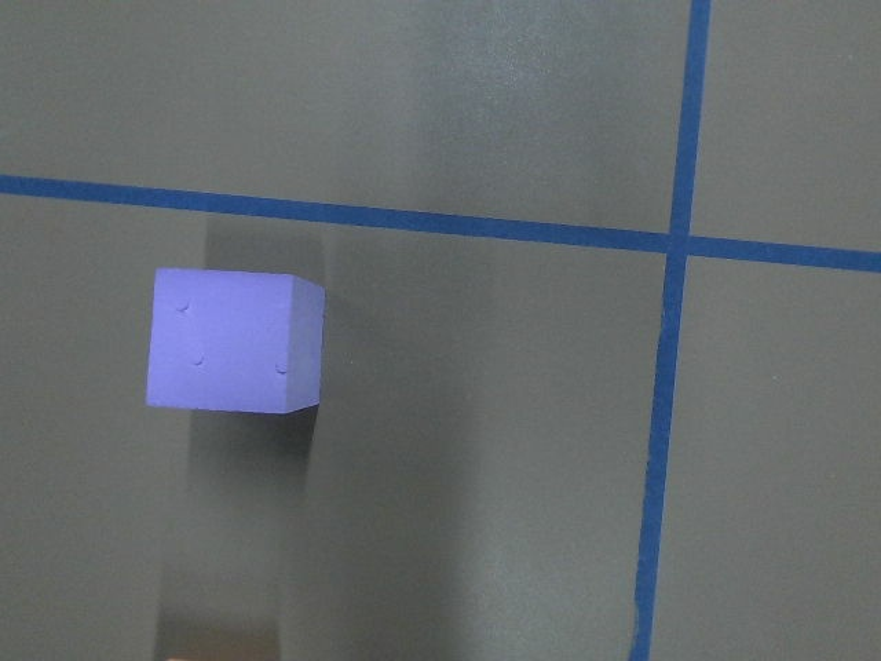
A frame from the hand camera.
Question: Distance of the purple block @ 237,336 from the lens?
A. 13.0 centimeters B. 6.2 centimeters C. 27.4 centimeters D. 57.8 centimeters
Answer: C.

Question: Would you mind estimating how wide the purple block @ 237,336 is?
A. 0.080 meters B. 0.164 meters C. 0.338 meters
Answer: A.

